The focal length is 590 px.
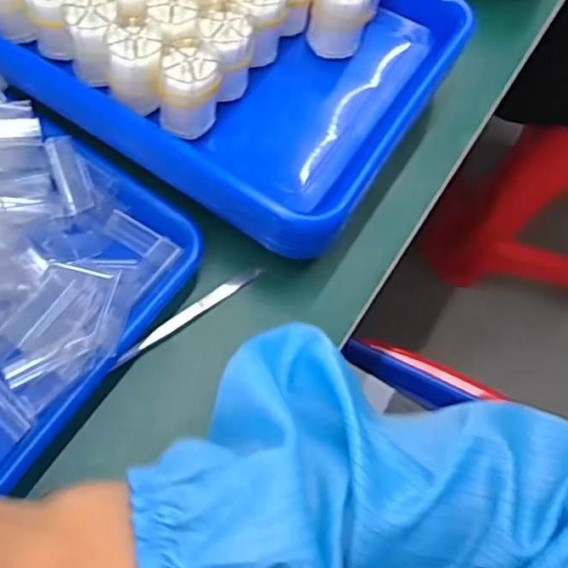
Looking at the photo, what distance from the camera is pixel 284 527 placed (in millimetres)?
221

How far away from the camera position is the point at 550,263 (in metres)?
1.551

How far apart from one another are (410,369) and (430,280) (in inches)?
25.60

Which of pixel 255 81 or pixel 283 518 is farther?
pixel 255 81

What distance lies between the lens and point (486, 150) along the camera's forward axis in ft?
3.787

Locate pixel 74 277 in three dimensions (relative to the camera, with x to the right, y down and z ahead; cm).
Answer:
(-14.0, -0.5, 36.9)

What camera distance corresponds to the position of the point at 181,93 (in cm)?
36.8

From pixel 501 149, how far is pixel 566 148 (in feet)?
0.340

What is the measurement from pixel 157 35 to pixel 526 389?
3.670 feet

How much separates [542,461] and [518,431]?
18 mm

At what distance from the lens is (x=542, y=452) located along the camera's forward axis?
11.35 inches

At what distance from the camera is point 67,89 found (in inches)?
15.88

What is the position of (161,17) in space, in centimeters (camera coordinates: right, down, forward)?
(-8.6, -18.4, 38.1)

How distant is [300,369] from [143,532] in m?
0.107

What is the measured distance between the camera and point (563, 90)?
104.5cm

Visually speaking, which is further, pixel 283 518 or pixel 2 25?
pixel 2 25

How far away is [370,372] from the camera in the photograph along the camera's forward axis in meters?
0.656

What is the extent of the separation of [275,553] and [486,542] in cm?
8.5

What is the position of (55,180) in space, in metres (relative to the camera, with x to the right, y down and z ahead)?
(-0.163, -0.074, 0.390)

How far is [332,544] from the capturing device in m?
0.240
